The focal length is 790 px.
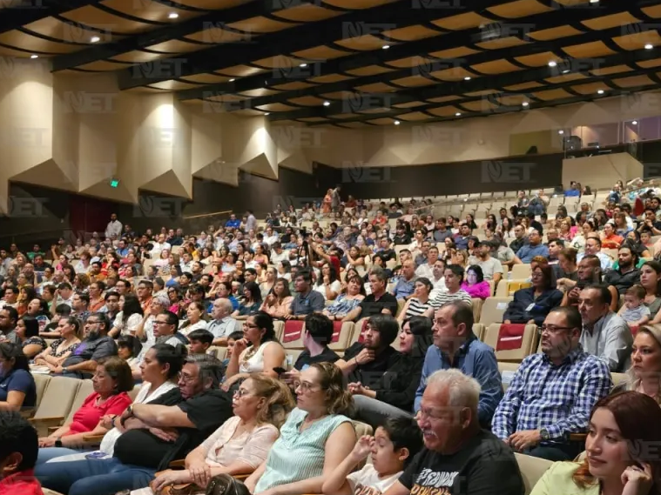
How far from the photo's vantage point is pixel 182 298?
350 inches

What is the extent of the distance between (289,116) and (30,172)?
7842 mm

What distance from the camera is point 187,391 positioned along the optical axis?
3766 millimetres

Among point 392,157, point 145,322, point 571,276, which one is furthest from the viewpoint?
point 392,157

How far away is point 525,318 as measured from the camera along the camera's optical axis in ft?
17.5

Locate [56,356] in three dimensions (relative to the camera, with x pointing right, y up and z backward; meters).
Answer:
(-2.36, -0.95, -7.06)

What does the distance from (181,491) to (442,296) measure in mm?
3728

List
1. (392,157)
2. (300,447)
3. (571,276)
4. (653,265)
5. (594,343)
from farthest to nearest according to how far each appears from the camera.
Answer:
(392,157) > (571,276) > (653,265) > (594,343) > (300,447)

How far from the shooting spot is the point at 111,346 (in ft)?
20.5

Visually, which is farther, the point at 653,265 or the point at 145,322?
the point at 145,322

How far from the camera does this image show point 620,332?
3.64m

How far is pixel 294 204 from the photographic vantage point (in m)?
22.5

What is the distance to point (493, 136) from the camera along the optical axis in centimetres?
2229

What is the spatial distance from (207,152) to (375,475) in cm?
1825

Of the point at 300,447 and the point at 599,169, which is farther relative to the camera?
the point at 599,169

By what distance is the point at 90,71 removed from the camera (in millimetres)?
17066

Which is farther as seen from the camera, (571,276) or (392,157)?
(392,157)

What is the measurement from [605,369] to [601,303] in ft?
2.94

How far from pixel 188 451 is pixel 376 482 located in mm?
1256

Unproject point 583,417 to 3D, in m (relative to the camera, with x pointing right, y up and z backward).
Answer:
(0.92, -0.62, -2.78)

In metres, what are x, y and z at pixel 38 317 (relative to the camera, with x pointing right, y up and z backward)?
(-3.29, -0.80, -9.30)

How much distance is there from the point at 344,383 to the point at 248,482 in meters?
0.53

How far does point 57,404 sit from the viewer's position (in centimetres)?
502
